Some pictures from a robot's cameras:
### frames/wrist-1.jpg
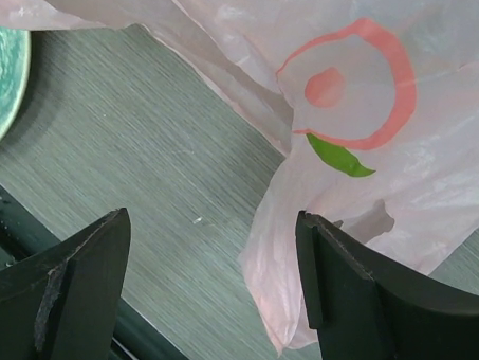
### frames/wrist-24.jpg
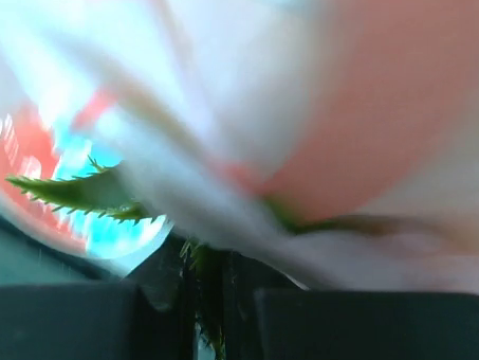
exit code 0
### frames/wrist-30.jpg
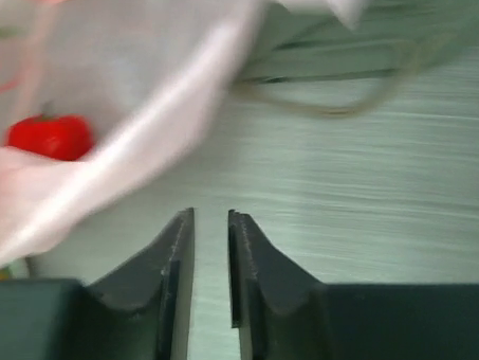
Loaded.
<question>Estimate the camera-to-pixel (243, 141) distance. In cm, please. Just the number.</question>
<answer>41.0</answer>
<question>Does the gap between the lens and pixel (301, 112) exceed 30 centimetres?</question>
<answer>yep</answer>
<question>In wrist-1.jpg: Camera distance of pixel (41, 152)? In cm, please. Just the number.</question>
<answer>33.1</answer>
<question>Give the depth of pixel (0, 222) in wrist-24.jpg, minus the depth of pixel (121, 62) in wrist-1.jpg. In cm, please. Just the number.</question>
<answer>11.3</answer>
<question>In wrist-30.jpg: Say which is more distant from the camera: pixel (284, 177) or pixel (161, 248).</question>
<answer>pixel (284, 177)</answer>
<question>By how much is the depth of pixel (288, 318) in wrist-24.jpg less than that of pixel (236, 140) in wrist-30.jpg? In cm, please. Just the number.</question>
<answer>37.2</answer>
